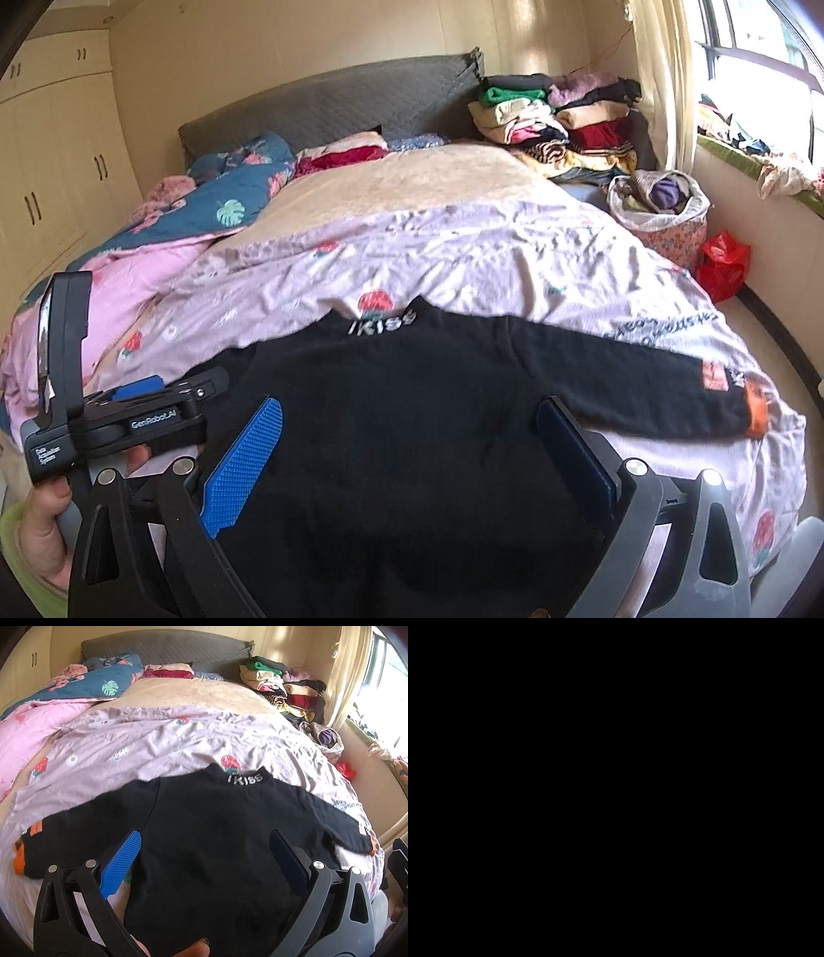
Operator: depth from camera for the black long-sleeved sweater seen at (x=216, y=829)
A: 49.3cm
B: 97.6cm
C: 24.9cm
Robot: C: 24.9cm
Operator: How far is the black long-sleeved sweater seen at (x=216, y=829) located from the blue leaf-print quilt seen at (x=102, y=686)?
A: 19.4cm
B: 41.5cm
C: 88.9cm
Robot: C: 88.9cm
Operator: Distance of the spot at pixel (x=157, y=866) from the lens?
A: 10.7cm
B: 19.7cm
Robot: B: 19.7cm
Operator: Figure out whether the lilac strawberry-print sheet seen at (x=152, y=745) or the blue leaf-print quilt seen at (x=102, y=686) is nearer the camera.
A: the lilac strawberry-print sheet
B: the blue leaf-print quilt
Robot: A: the lilac strawberry-print sheet
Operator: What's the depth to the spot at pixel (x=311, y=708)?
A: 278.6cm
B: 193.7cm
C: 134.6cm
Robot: C: 134.6cm
